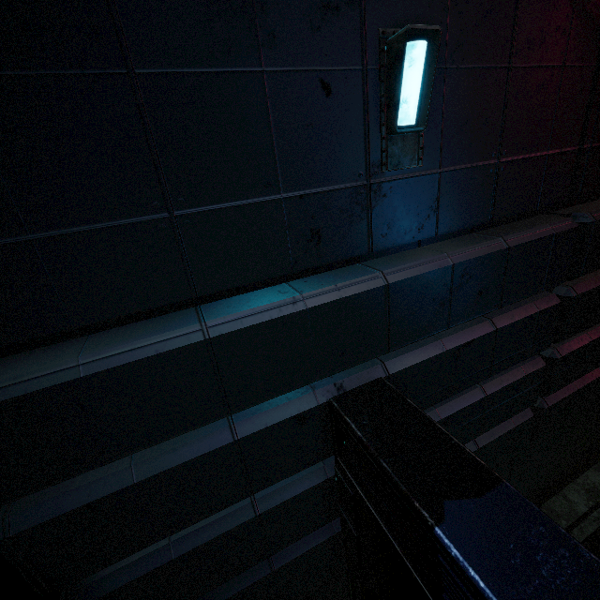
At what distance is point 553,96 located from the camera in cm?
291

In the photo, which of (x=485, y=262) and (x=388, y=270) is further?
(x=485, y=262)

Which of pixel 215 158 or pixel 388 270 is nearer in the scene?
pixel 215 158

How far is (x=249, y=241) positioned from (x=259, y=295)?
461mm

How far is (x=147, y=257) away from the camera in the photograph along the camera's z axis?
1.93m

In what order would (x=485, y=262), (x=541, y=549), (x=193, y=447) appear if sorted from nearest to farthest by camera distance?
(x=541, y=549) → (x=193, y=447) → (x=485, y=262)

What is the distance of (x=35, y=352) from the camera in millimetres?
1972

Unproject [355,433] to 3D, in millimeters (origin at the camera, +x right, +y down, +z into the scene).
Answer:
(422, 1012, 2271)

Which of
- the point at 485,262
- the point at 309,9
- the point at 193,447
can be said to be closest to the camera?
the point at 309,9

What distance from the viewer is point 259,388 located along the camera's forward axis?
2342 millimetres

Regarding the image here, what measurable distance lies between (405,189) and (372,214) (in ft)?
1.22

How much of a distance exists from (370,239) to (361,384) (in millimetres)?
1334

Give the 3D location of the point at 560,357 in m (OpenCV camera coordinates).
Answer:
(3.68, 0.82, 4.24)

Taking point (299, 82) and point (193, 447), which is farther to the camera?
point (193, 447)

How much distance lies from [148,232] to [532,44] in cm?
356

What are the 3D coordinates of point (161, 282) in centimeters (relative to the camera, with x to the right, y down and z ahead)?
(-93, -12, 201)

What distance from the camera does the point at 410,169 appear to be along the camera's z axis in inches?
99.0

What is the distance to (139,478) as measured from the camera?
7.16 ft

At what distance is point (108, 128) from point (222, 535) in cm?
324

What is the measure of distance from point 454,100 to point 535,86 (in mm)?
1016

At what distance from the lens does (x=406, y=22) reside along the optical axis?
6.96 feet

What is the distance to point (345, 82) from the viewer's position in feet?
6.84

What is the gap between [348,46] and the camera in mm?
2016
